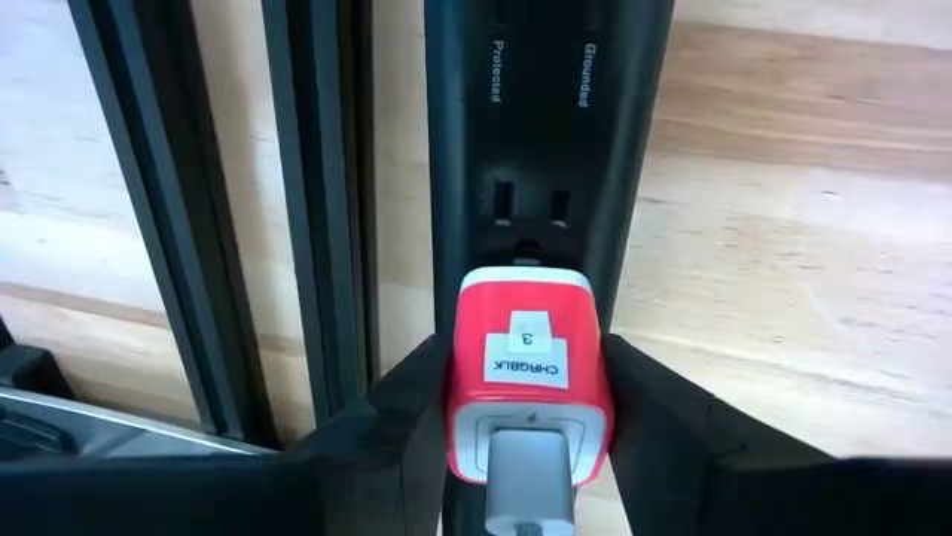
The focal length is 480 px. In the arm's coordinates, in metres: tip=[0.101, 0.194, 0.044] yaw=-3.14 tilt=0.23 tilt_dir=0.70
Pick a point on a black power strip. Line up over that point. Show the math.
Black power strip: at (536, 136)
Spot straight below the gripper: (524, 356)
Error right in the picture ≈ -0.001 m
Error up in the picture ≈ 0.048 m
Picture right, in the arm's axes = (cos(yaw), sin(yaw)) = (cos(-3.14), sin(-3.14)) = (-1.000, -0.002)
Picture up, in the arm's axes = (-sin(yaw), cos(yaw)) = (0.002, -1.000)
Move = error right × picture right + error up × picture up = -0.001 × (-1.000, -0.002) + 0.048 × (0.002, -1.000) = (0.001, -0.048) m
Goal = tip + move = (0.101, 0.194) + (0.001, -0.048) = (0.102, 0.146) m
Length of the move = √(0.001² + (-0.048)²) = 0.048 m
Lined up already (within 0.02 m)? 0.048 ≥ 0.02, so no
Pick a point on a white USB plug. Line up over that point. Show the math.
White USB plug: at (524, 477)
Spot straight below the gripper: (524, 356)
Error right in the picture ≈ 0.003 m
Error up in the picture ≈ 0.001 m
Picture right, in the arm's axes = (cos(yaw), sin(yaw)) = (cos(-3.14), sin(-3.14)) = (-1.000, -0.002)
Picture up, in the arm's axes = (-sin(yaw), cos(yaw)) = (0.002, -1.000)
Move = error right × picture right + error up × picture up = 0.003 × (-1.000, -0.002) + 0.001 × (0.002, -1.000) = (-0.003, -0.001) m
Goal = tip + move = (0.101, 0.194) + (-0.003, -0.001) = (0.098, 0.193) m
Length of the move = √((-0.003)² + (-0.001)²) = 0.003 m
Lined up already (within 0.02 m)? 0.003 < 0.02, so yes
